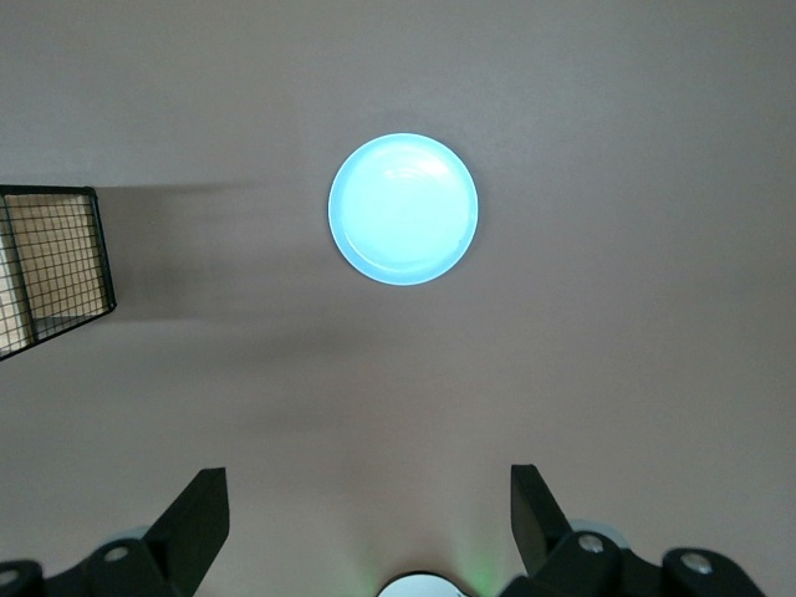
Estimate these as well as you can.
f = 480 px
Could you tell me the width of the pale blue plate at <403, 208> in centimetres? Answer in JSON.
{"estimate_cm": 18.9}

